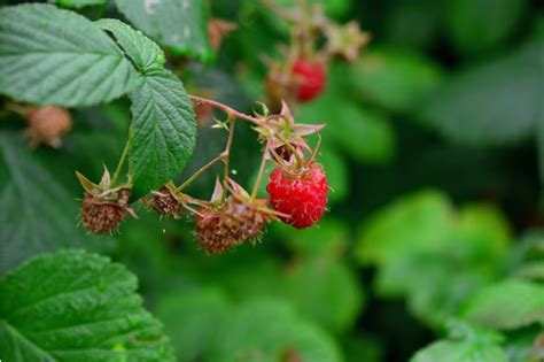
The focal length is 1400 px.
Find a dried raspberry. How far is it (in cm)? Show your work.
Pixel: (231, 224)
Edge pixels: (196, 237), (270, 210)
Apparent span = sqrt((270 - 196)^2 + (237 - 210)^2) = 79 px
Actual span ≈ 2.0 cm
Distance = focal length * actual span / apparent span = 1400 * 2.0 / 79 = 35.4 cm
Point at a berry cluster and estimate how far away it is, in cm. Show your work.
Pixel: (228, 197)
Edge pixels: (82, 217), (323, 169)
Apparent span = sqrt((323 - 82)^2 + (217 - 169)^2) = 246 px
Actual span ≈ 6.4 cm
Distance = focal length * actual span / apparent span = 1400 * 6.4 / 246 = 36.4 cm
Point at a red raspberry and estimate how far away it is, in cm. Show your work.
Pixel: (298, 194)
Edge pixels: (280, 168), (316, 222)
Apparent span = sqrt((316 - 280)^2 + (222 - 168)^2) = 65 px
Actual span ≈ 1.7 cm
Distance = focal length * actual span / apparent span = 1400 * 1.7 / 65 = 36.6 cm
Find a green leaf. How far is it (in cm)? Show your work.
Pixel: (160, 130)
Edge pixels: (153, 189), (165, 70)
Apparent span = sqrt((165 - 153)^2 + (189 - 70)^2) = 120 px
Actual span ≈ 3.0 cm
Distance = focal length * actual span / apparent span = 1400 * 3.0 / 120 = 35.0 cm
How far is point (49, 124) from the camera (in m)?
0.46
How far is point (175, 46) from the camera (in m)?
0.42
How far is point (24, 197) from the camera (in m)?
0.46
